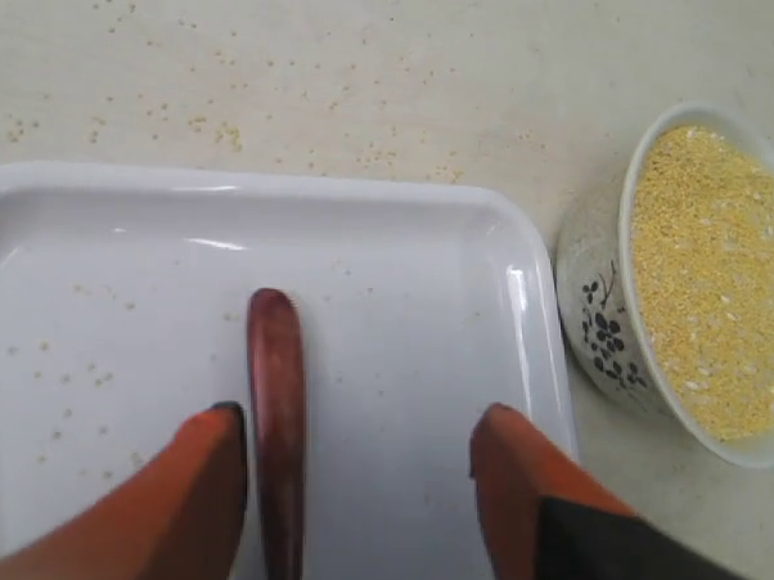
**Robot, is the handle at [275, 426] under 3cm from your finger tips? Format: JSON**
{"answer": false}

